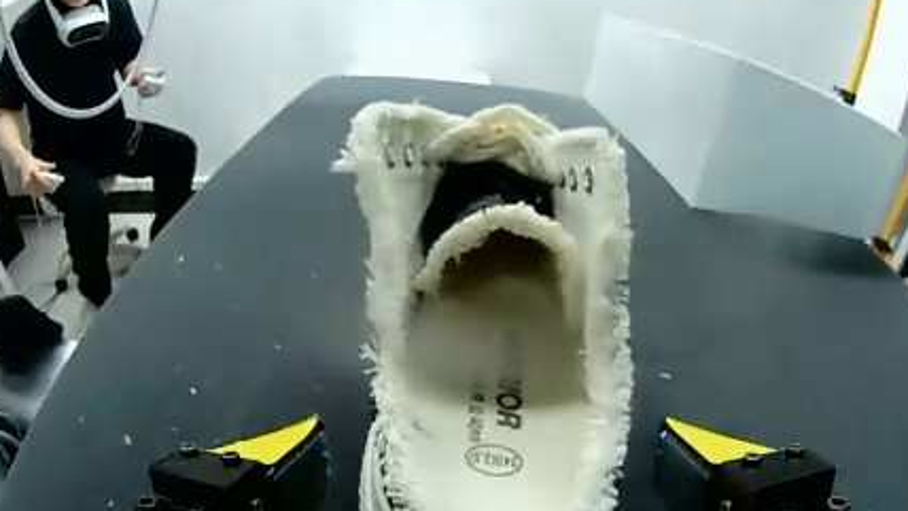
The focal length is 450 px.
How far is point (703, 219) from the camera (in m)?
0.353
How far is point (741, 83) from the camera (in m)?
0.305
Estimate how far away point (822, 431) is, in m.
0.173
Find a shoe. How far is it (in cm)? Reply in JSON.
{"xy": [497, 213], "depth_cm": 14.0}
